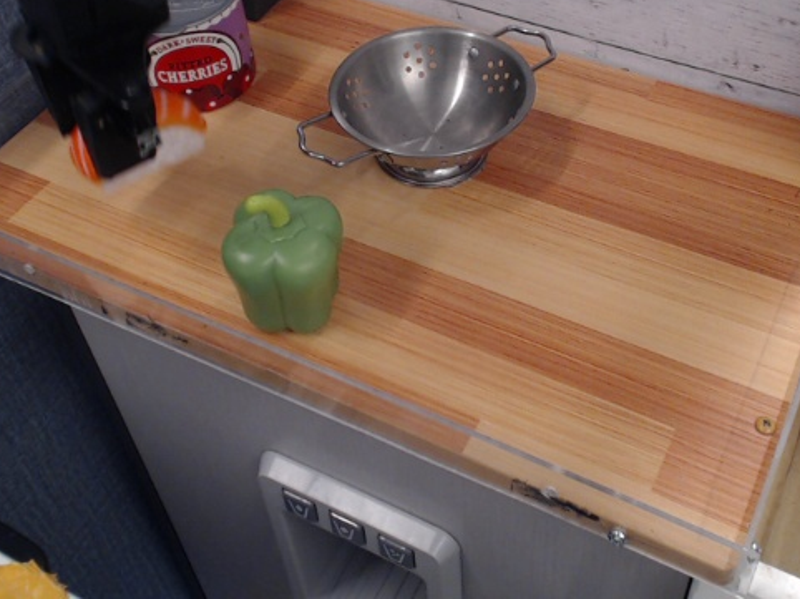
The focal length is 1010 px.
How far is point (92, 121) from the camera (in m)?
0.397
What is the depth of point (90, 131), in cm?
40.5
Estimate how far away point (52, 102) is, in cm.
44.2
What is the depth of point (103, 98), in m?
0.399
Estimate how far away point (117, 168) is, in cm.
42.3
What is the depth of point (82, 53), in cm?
39.6
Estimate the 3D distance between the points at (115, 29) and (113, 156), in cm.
5.3
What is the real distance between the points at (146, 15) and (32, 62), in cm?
6.0
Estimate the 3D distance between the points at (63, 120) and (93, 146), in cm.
4.9
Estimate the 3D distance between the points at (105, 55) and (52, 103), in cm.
6.0
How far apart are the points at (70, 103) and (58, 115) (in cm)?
0.7
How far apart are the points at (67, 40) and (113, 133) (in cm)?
4.1
